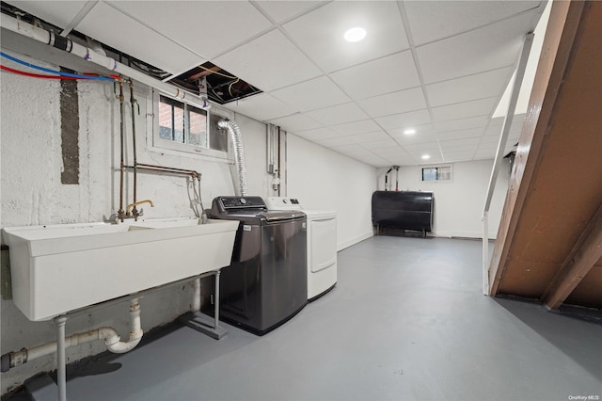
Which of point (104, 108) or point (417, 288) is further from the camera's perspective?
point (417, 288)

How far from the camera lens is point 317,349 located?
1.77 meters

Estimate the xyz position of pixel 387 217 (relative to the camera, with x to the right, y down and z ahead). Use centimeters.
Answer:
(251, 51, 688)

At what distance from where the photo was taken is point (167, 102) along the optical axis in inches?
86.9

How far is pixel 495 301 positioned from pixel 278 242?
8.19ft

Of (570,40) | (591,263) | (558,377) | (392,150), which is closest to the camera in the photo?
(570,40)

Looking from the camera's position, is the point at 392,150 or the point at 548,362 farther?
the point at 392,150

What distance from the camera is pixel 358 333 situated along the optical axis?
199cm

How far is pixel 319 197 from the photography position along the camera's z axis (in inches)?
176

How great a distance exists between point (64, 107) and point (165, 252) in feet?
3.95

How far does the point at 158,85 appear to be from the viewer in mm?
1915

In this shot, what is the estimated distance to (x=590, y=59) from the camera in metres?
1.05

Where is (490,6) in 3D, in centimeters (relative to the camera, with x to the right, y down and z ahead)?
(102, -105, 127)

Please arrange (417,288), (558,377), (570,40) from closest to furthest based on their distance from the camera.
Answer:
(570,40)
(558,377)
(417,288)

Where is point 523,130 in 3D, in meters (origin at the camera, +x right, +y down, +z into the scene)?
(1.52, -0.48, 1.61)

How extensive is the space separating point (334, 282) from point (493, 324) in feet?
5.22

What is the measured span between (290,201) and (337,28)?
200 centimetres

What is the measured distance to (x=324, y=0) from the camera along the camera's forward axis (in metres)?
1.23

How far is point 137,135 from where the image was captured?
195 centimetres

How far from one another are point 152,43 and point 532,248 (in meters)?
3.38

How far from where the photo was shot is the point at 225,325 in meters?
2.17

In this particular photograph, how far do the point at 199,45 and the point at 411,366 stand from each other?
2.59m

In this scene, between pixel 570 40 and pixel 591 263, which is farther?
pixel 591 263
